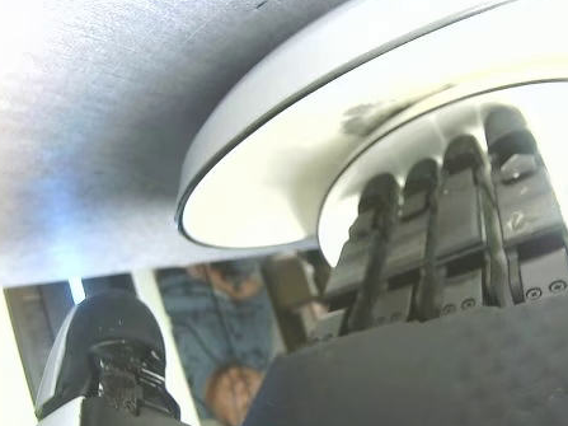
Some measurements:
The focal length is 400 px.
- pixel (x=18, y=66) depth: 10.7 centimetres
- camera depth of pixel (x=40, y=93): 11.7 centimetres
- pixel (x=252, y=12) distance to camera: 10.8 centimetres
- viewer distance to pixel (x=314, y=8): 11.1 centimetres
